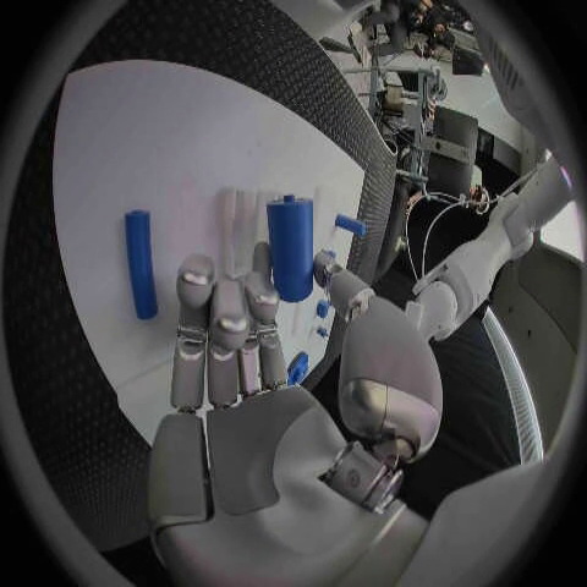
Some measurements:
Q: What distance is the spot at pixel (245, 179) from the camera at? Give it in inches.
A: approximately 4.3 in
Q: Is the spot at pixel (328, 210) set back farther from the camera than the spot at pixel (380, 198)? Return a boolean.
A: false
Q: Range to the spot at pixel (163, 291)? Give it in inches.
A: approximately 3.6 in
